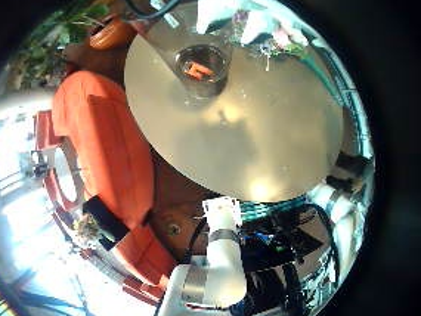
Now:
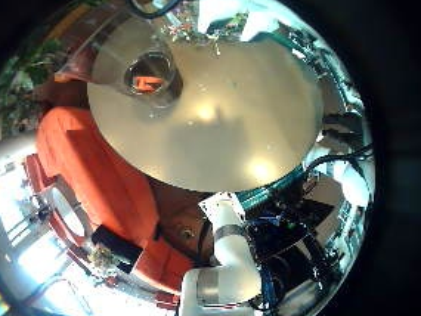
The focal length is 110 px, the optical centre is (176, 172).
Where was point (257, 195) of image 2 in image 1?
[256, 211]
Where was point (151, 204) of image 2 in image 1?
[149, 190]
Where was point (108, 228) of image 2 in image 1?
[102, 200]
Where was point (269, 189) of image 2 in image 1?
[271, 208]
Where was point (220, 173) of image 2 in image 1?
[234, 178]
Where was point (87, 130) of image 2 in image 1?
[109, 100]
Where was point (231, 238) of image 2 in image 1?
[226, 242]
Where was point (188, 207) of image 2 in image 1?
[183, 203]
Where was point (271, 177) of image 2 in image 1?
[276, 197]
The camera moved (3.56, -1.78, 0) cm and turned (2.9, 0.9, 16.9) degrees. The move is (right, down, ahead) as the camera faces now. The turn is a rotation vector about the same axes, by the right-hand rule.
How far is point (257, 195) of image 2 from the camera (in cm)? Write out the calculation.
Match in image 1: (256, 211)
Lens distortion: too large to triangulate
Depth by eye ≈ 36.0 cm
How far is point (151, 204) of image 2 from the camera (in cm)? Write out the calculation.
Match in image 1: (149, 190)
Lens distortion: small
With the camera's turn undone = (149, 190) rotated by (-2.9, -0.9, -16.9) degrees = (154, 203)
Parallax in x = 154 - 151 = 3 px, too small to triangulate
Depth by eye ≈ 102.5 cm
